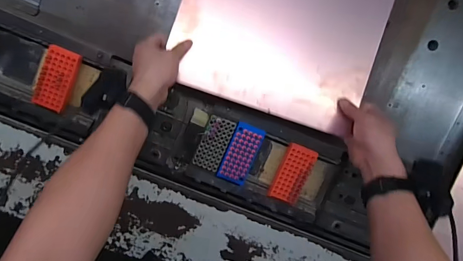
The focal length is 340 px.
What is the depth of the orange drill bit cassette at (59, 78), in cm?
61.3
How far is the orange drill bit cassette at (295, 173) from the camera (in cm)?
65.0
